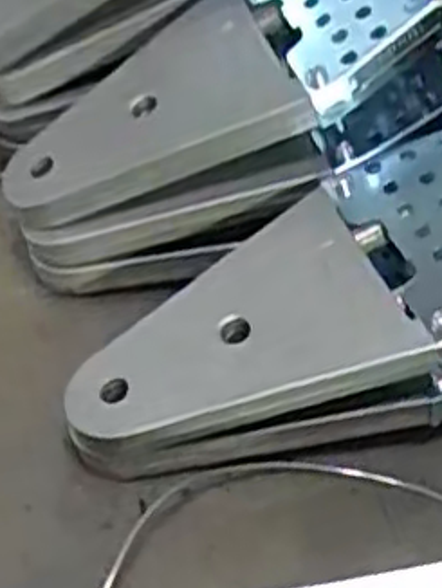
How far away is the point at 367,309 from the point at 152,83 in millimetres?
106

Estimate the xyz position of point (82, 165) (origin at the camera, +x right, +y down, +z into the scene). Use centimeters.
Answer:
(-4.1, -3.8, 33.1)

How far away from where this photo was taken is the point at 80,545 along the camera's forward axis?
28.2 cm

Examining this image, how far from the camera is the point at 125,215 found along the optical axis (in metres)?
0.332

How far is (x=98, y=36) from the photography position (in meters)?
0.369

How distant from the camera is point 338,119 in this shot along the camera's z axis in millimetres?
313

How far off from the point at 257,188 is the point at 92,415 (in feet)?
0.293

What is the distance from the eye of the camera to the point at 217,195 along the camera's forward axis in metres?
0.328

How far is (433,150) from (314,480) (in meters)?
0.101

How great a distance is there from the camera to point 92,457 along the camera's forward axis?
290 mm

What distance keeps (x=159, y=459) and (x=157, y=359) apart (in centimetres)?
2.7

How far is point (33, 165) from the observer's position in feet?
1.115

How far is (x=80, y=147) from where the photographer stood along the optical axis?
33.5 cm

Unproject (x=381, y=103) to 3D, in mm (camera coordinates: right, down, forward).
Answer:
(48, -55, 319)

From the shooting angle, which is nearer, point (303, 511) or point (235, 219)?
point (303, 511)

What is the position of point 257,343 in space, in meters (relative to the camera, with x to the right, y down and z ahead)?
(0.010, 0.014, 0.285)

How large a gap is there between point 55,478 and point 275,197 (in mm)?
107

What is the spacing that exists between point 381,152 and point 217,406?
95 mm

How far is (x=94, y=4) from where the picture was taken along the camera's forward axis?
36.6 cm
